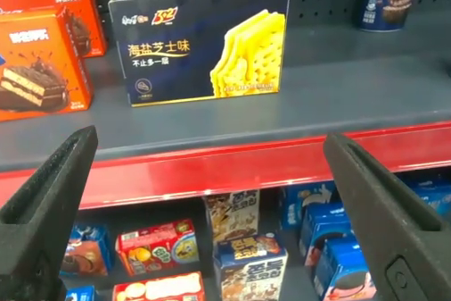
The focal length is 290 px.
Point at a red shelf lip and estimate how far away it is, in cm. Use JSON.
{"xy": [198, 172], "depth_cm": 25.9}
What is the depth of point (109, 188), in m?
0.26
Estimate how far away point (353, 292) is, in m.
0.52
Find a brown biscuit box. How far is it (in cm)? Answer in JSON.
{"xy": [232, 206], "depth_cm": 60.1}
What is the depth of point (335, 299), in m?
0.53
